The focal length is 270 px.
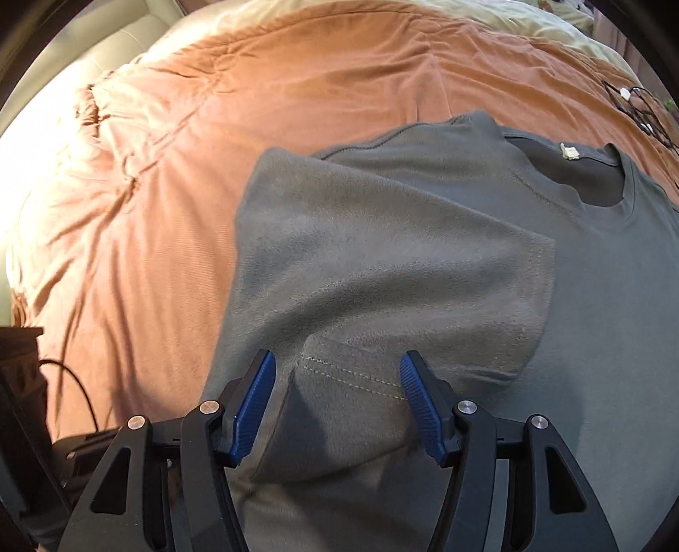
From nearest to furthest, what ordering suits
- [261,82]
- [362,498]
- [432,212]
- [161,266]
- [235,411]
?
[235,411] < [362,498] < [432,212] < [161,266] < [261,82]

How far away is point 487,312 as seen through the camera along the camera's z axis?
4.35 inches

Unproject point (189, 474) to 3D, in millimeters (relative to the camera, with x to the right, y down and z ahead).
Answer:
(-34, 44, 41)

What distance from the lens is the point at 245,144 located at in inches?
9.58

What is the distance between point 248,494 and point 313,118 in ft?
1.02

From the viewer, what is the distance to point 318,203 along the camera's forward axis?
0.16 m

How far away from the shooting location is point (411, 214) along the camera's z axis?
14.2cm

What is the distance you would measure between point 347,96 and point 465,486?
0.32 metres

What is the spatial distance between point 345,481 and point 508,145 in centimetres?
23.3

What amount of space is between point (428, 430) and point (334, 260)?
0.304 feet

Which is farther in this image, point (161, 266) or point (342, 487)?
point (161, 266)

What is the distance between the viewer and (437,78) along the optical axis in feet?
0.77

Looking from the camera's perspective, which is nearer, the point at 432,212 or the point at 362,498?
the point at 362,498

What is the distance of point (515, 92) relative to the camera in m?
0.21

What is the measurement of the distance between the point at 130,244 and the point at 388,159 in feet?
0.85

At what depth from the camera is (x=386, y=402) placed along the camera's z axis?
0.342ft

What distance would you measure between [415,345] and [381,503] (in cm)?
8.1

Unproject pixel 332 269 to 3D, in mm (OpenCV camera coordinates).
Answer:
(-4, -3, 134)

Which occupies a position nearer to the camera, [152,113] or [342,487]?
[342,487]

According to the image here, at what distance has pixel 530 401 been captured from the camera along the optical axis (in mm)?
98

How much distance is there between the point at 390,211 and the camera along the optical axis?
0.477ft

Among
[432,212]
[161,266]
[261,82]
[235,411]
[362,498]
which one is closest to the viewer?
[235,411]

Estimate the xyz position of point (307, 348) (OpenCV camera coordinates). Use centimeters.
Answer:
(-1.5, 3.3, 11.9)
